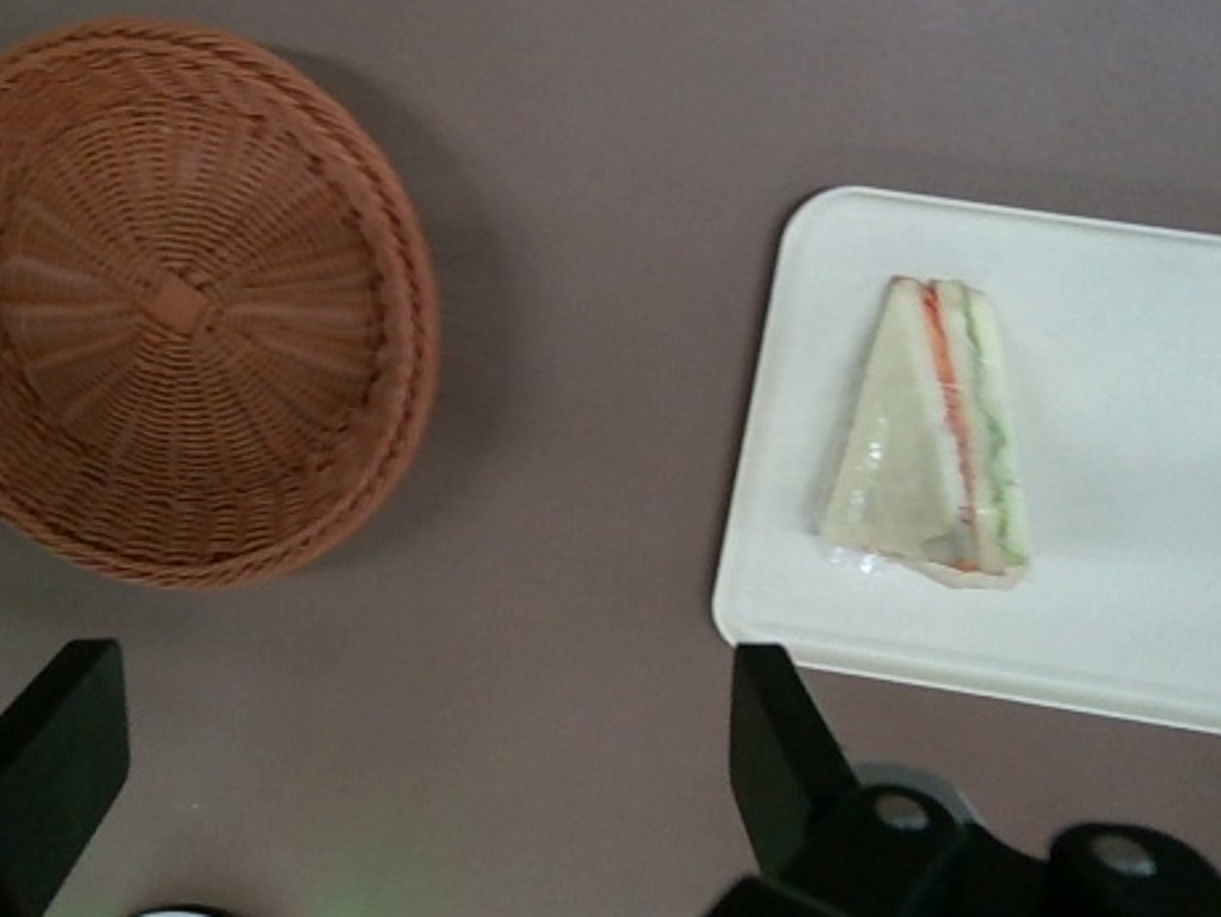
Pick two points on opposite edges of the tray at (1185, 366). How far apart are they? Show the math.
Actual size: about 26.5 cm
Edges: (1031, 703), (1109, 224)
Apparent size = sqrt((1109 - 1031)^2 + (703 - 224)^2) = 485 px
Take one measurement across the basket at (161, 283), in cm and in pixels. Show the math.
Actual size: about 28.7 cm
Edges: (159, 25), (159, 585)
Apparent size = 585 - 25 = 560 px
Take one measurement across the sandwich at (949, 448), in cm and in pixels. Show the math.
Actual size: about 14.5 cm
Edges: (917, 567), (990, 303)
Apparent size = sqrt((990 - 917)^2 + (567 - 303)^2) = 274 px
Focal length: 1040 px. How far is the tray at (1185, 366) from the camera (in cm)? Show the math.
Depth = focal length * actual size / apparent size = 1040 * 26.5 / 485 = 56.8 cm
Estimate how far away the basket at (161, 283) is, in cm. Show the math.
Depth = focal length * actual size / apparent size = 1040 * 28.7 / 560 = 53.3 cm
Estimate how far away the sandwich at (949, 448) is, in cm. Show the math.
Depth = focal length * actual size / apparent size = 1040 * 14.5 / 274 = 55.0 cm
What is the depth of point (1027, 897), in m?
0.10
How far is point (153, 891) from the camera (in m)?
0.67
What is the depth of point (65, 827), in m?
0.13
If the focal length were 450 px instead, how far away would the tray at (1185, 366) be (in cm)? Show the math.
Depth = focal length * actual size / apparent size = 450 * 26.5 / 485 = 24.6 cm
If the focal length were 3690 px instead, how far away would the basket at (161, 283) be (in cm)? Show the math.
Depth = focal length * actual size / apparent size = 3690 * 28.7 / 560 = 189.1 cm
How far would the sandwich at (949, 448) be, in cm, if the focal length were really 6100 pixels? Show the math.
Depth = focal length * actual size / apparent size = 6100 * 14.5 / 274 = 322.8 cm
